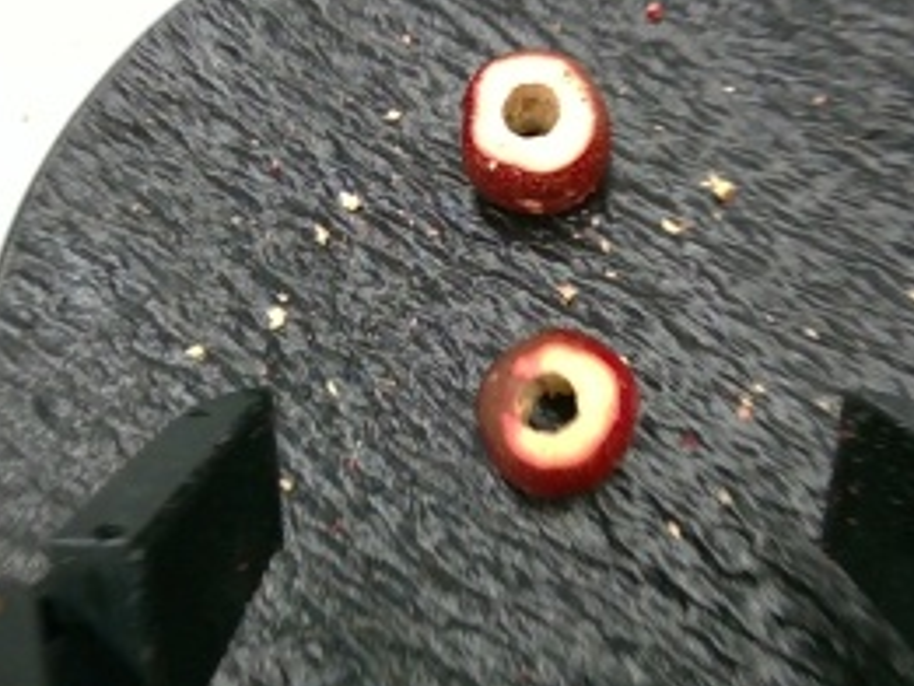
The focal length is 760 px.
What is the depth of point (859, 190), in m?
0.144
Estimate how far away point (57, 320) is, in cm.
15.6
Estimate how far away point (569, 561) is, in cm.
13.9
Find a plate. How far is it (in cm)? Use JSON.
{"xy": [614, 642], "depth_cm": 13.2}
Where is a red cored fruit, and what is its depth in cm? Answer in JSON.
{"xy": [534, 117], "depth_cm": 15.1}
